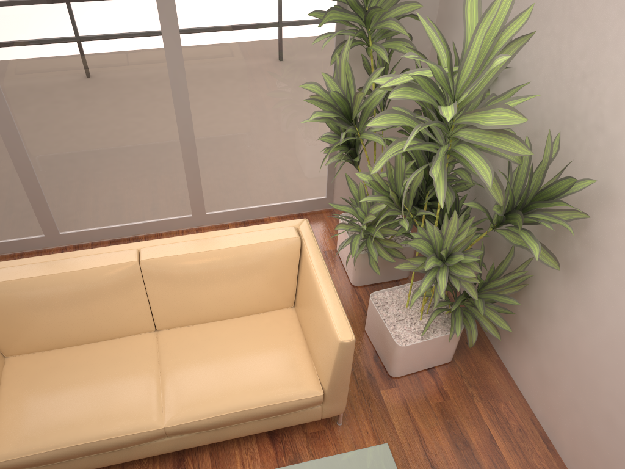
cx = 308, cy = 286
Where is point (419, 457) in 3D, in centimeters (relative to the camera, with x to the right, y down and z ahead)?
(58, 89, 282)

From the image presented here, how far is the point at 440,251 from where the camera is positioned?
2278 mm

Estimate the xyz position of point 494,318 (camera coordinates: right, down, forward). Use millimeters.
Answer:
(963, 164, 2797)

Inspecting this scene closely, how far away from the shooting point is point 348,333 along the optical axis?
7.76ft

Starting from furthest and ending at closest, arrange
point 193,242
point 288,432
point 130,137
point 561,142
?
point 130,137 > point 288,432 > point 193,242 > point 561,142

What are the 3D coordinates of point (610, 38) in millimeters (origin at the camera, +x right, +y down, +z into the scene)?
(1167, -959, 2079)

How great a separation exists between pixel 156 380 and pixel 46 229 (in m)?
1.74

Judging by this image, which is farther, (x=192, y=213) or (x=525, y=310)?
(x=192, y=213)

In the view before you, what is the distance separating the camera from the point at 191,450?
111 inches

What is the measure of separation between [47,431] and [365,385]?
1.66m

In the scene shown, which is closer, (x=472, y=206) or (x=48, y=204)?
(x=472, y=206)

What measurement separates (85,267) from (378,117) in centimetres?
152

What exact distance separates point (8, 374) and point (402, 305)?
6.95ft

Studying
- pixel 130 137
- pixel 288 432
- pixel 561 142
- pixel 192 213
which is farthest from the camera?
pixel 192 213

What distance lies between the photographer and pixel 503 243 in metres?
3.04

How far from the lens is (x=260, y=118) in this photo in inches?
139

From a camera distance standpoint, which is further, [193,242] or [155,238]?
[155,238]

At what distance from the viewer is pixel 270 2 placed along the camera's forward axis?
3.04m

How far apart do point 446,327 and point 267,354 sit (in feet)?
3.46

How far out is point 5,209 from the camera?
354 centimetres

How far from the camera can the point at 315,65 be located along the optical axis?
11.1 feet

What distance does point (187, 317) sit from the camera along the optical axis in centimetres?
283

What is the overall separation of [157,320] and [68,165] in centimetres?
135
